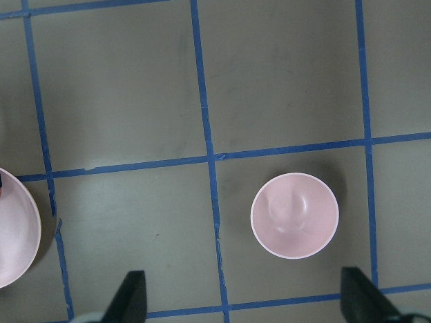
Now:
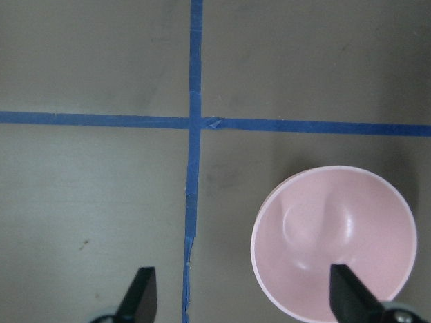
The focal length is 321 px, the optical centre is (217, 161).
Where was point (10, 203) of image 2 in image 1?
[111, 218]
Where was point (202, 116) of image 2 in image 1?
[214, 153]
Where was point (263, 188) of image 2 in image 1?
[255, 189]
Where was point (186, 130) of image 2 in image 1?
[206, 163]
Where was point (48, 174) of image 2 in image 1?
[131, 198]
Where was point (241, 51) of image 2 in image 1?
[231, 115]
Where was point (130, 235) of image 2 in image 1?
[182, 227]
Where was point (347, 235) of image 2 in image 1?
[305, 211]
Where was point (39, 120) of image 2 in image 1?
[123, 169]
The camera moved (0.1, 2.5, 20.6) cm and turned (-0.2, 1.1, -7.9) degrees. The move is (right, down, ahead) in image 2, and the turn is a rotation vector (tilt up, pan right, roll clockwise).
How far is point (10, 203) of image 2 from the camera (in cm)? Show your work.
Match in image 1: (111, 218)
Lens distortion: small
Corrected for the turn = (111, 218) rotated by (0.2, -1.1, 7.9) degrees = (97, 202)
Shift in x = 97 - 10 = 87 px
Pixels from centre = 97 - 217 = -120 px
Depth = (focal length · move right - pixels from centre · move ahead) / shift = (321 · 0.1 - (-120) · 20.6) / 87 = (32.1 - (-2472)) / 87 = 2504.1 / 87 = 28.8 cm
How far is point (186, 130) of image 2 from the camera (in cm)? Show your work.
Match in image 1: (206, 163)
Lens distortion: small
Corrected for the turn = (206, 163) rotated by (0.2, -1.1, 7.9) degrees = (200, 160)
Shift in y = 160 - 130 = 30 px
Pixels from centre = 160 - 161 = -1 px
Depth = (focal length · move down - pixels from centre · move ahead) / shift = (321 · 2.5 - (-1) · 20.6) / 30 = (802.5 - (-20.6)) / 30 = 823.1 / 30 = 27.4 cm
